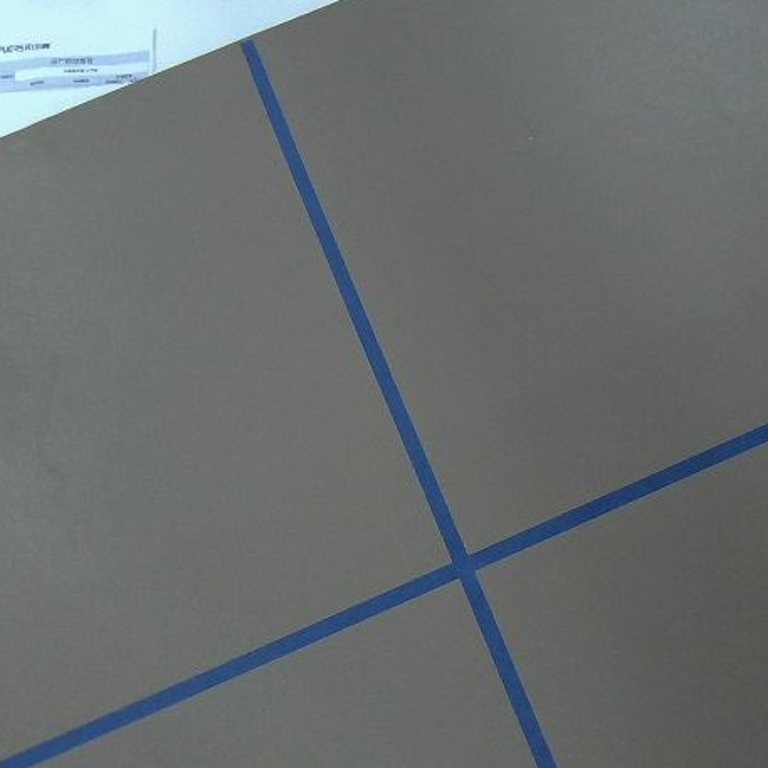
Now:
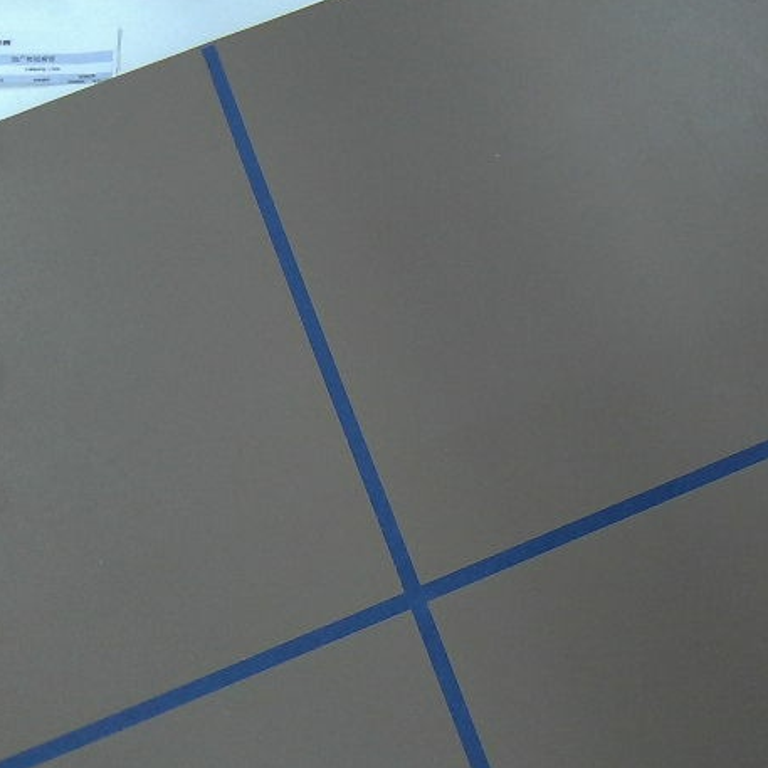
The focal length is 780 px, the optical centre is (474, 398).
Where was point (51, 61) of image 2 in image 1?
[89, 62]
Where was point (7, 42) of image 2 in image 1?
[46, 46]
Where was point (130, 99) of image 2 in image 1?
[172, 94]
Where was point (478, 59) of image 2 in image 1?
[508, 46]
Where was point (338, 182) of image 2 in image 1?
[376, 168]
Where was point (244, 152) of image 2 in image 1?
[284, 141]
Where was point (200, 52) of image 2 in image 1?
[239, 48]
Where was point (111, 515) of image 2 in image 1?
[166, 494]
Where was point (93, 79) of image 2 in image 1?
[130, 79]
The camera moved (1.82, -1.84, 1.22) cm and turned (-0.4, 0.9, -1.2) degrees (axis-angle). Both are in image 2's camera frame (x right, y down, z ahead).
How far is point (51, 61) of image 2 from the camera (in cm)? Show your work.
Same point in image 1: (89, 62)
Lens distortion: small
Without the rotation = (89, 62) rotated by (0.4, -0.9, 1.2) degrees = (80, 45)
Disparity in x = 80 - 51 = 29 px
Pixels from centre = 80 - 474 = -394 px
Depth = (focal length * move right - pixels from centre * move ahead) / disparity = (780 * 1.82 - (-394) * 1.22) / 29 = (1419.6 - (-480.68)) / 29 = 1900.28 / 29 = 65.5 cm
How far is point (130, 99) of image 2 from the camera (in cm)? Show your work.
Same point in image 1: (172, 94)
Lens distortion: small
Without the rotation = (172, 94) rotated by (0.4, -0.9, 1.2) degrees = (164, 79)
Disparity in x = 164 - 130 = 34 px
Pixels from centre = 164 - 474 = -310 px
Depth = (focal length * move right - pixels from centre * move ahead) / disparity = (780 * 1.82 - (-310) * 1.22) / 34 = (1419.6 - (-378.2)) / 34 = 1797.8 / 34 = 52.9 cm
